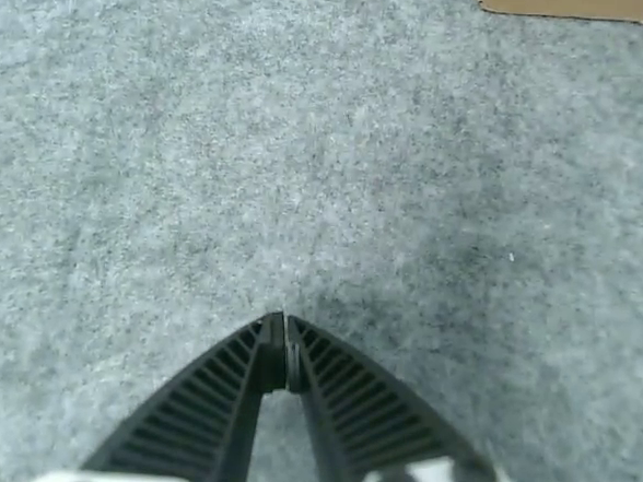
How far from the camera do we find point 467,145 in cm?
18.3

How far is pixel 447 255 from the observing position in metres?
0.169

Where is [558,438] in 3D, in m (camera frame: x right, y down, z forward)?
(0.072, 0.060, 0.151)

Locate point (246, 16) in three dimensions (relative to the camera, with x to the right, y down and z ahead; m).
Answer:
(-0.030, -0.090, 0.200)

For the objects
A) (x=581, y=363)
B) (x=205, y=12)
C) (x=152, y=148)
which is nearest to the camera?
(x=581, y=363)

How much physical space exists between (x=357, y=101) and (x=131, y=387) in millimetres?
127

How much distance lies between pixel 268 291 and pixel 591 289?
108 millimetres

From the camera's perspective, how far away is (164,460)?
0.078 m

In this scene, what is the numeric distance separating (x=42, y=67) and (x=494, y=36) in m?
0.178

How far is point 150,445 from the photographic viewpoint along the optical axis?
8.1cm

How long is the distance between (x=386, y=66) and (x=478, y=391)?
0.124m

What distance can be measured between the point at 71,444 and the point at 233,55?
14.7cm

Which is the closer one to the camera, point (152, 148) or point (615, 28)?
point (152, 148)

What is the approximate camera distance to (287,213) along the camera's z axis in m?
0.173

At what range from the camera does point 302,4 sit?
20.3 centimetres

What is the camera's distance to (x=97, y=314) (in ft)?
0.524

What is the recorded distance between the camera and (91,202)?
0.172m

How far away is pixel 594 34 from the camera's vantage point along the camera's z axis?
0.660 ft

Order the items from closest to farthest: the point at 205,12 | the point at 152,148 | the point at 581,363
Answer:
the point at 581,363 < the point at 152,148 < the point at 205,12

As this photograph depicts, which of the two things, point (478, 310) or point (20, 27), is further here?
point (20, 27)

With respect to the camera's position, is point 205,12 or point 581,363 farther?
point 205,12

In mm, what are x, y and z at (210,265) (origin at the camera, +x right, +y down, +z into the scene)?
(-37, 8, 166)

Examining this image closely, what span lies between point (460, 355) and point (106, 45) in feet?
0.573
